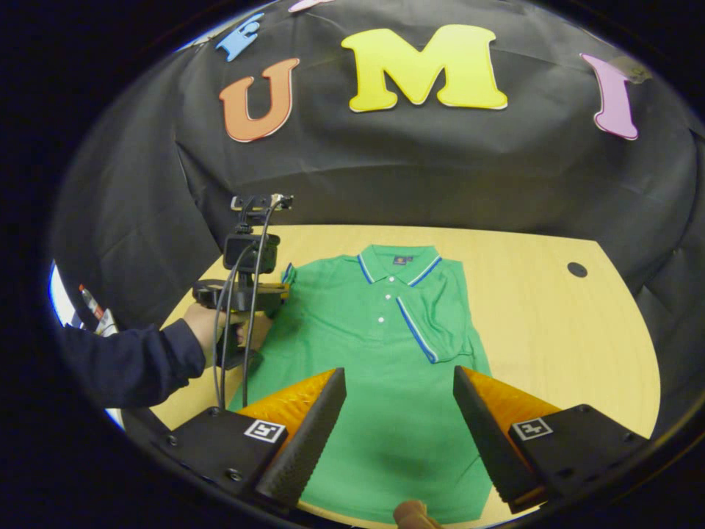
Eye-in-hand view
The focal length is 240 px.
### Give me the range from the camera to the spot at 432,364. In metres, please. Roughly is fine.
around 0.30 m

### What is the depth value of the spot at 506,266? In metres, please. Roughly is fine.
around 0.42 m

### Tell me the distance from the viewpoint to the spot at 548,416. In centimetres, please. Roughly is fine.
around 5 cm

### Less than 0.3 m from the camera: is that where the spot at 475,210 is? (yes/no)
no

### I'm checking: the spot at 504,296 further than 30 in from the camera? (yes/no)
no

